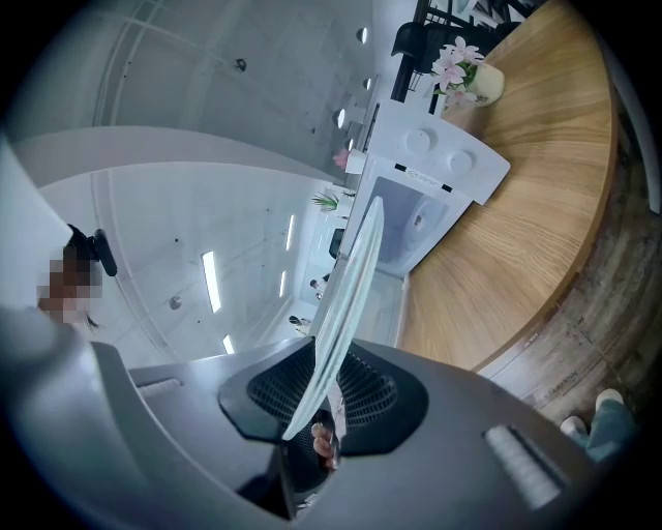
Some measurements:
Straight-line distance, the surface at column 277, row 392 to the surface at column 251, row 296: 533 cm.
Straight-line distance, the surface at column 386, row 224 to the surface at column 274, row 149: 343 cm.
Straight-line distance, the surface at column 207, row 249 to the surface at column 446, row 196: 362 cm.
